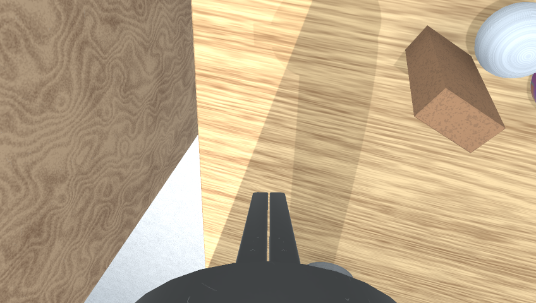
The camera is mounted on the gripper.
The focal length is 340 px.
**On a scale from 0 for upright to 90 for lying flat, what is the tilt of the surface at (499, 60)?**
54°

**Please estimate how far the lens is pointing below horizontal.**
48°

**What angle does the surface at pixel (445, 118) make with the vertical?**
90°

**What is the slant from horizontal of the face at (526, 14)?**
64°

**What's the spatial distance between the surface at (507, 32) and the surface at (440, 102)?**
9 cm

